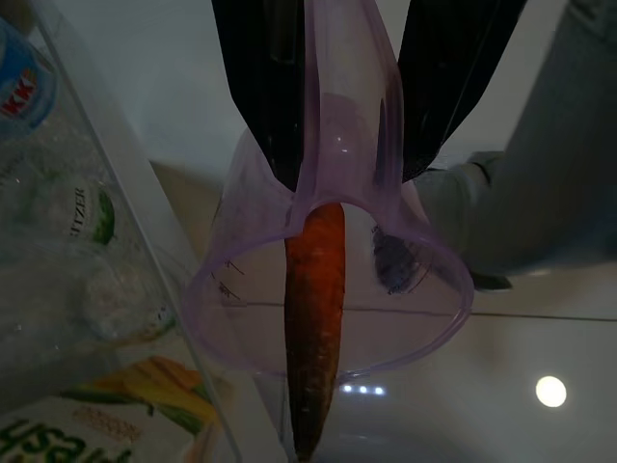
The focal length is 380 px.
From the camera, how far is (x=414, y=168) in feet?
0.290

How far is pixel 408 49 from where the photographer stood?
7.5 cm

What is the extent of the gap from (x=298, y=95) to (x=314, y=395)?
0.062 meters

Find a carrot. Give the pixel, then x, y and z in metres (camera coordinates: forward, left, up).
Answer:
(313, 329), at (0.085, -0.001, -0.020)

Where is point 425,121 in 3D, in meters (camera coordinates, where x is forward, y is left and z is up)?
(0.079, -0.024, 0.024)

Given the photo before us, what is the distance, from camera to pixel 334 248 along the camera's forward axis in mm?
88

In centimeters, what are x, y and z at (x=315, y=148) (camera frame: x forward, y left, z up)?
(8.5, -0.1, 2.0)

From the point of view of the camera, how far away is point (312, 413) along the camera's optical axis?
0.084m

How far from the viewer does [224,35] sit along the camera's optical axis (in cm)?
6.7

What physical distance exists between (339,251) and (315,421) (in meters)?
0.039

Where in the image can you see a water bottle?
[58,203]

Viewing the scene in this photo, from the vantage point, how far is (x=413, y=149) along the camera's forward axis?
0.084m

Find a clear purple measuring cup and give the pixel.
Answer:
(258, 280)

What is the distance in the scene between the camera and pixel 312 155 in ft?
0.275

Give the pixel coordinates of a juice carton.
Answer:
(107, 410)

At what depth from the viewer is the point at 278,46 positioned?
0.066 m
